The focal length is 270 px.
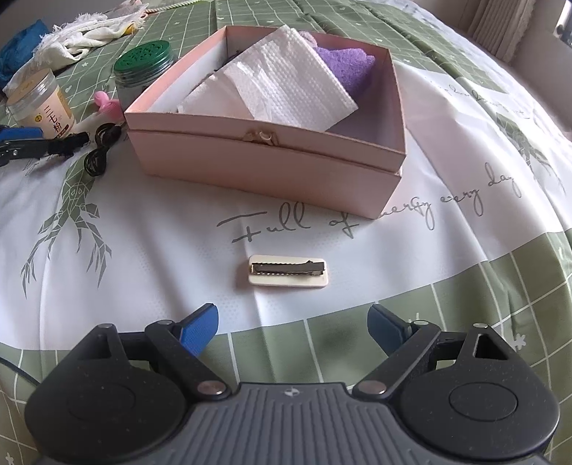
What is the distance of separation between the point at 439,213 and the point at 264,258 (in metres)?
0.150

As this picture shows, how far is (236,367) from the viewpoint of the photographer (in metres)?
0.148

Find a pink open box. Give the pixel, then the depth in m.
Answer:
(251, 168), 0.186 m

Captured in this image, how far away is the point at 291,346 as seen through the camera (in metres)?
0.156

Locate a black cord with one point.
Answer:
(99, 150)

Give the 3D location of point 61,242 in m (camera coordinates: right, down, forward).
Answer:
(-0.204, 0.006, 0.184)

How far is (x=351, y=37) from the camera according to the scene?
1.255ft

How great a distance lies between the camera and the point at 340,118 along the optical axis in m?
0.223

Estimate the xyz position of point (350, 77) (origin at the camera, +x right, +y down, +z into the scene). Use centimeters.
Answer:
(6.1, -15.1, 22.9)

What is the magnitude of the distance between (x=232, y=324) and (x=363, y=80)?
24.9cm

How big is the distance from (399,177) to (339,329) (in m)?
0.103

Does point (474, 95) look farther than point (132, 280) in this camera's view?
Yes

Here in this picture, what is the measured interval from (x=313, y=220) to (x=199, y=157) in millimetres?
96

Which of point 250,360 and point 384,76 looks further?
point 384,76

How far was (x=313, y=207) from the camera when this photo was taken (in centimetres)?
20.4

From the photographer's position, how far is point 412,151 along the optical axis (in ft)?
0.791

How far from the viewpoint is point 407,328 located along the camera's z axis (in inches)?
3.55

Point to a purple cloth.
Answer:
(347, 66)

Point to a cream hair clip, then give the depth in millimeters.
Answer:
(288, 270), 176 millimeters

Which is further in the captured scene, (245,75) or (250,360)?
(245,75)

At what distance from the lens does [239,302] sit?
0.550 feet
